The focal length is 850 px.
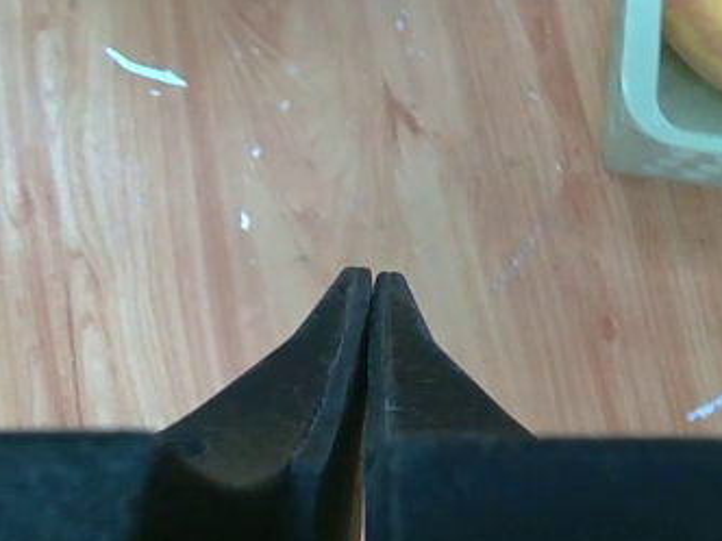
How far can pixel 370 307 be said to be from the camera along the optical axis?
125 millimetres

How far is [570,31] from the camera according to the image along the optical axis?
1.056ft

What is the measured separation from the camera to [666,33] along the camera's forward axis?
284 mm

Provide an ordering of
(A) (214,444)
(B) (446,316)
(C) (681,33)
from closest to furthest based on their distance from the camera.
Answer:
(A) (214,444) < (C) (681,33) < (B) (446,316)

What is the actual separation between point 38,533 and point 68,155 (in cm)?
31.1

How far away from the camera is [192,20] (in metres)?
0.326

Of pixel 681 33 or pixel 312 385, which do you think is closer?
pixel 312 385

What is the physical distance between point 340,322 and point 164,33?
0.243m

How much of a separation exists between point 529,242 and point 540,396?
5.6 centimetres

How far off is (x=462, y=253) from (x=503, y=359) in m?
0.042

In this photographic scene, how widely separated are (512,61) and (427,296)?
9.7 centimetres

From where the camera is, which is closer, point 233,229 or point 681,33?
point 681,33

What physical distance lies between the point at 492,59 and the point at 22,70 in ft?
0.596

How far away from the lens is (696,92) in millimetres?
315

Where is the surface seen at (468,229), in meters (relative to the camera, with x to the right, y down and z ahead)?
(0.041, -0.016, 0.317)

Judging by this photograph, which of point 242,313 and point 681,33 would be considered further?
point 242,313

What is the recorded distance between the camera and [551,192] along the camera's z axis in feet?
1.040

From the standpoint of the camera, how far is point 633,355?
311 millimetres

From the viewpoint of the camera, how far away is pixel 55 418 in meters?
0.315

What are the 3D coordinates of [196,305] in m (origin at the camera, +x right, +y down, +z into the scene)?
(-0.060, 0.012, 0.317)

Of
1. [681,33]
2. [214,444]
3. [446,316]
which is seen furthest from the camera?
[446,316]

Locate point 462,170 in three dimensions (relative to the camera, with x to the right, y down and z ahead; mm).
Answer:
(39, -38, 319)

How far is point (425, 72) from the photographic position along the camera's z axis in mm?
322
